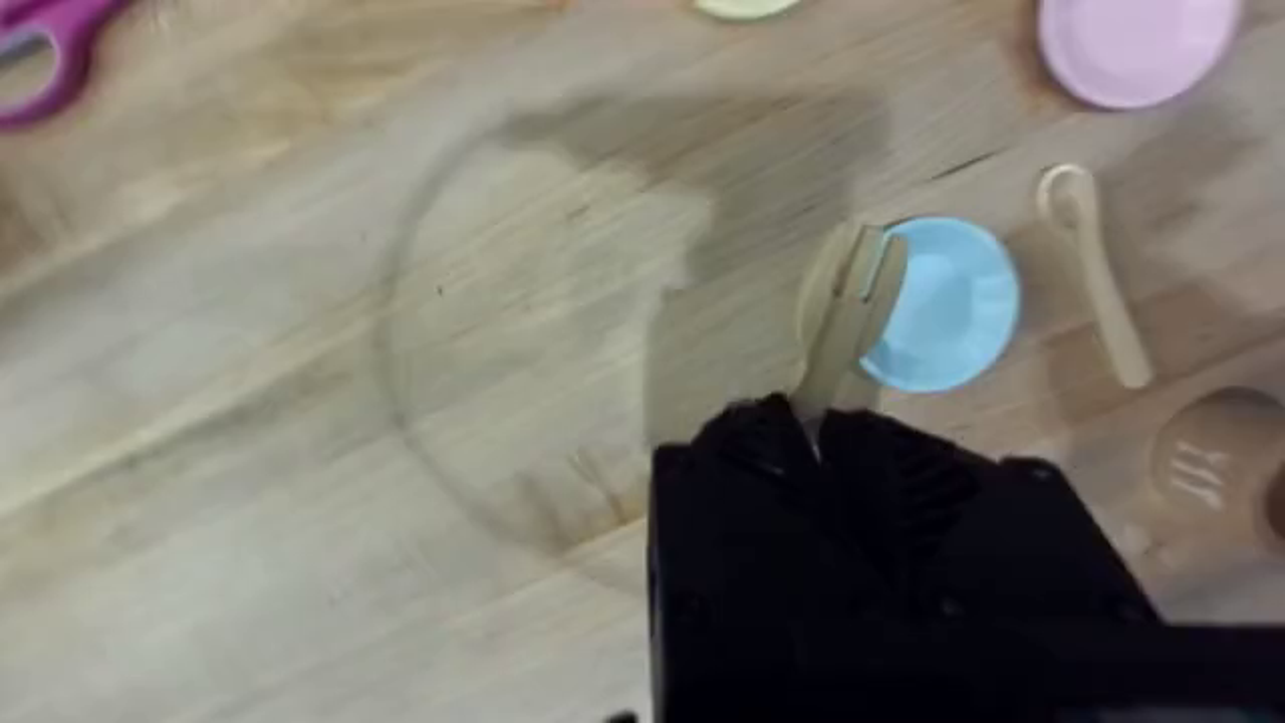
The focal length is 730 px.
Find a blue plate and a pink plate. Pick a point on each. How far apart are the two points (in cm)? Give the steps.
Blue plate: pixel (952, 324), depth ≈ 33.8 cm
Pink plate: pixel (1131, 49), depth ≈ 31.2 cm
Offset across the image ≈ 13.3 cm
Depth offset = 33.8 − 31.2 = 2.6 cm
Distance = √(offset across the image² + depth offset²) = √(13.3² + 2.6²) = 13.6 cm
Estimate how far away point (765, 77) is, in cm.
32.4
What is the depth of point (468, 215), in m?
0.340
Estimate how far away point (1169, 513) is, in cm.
35.6
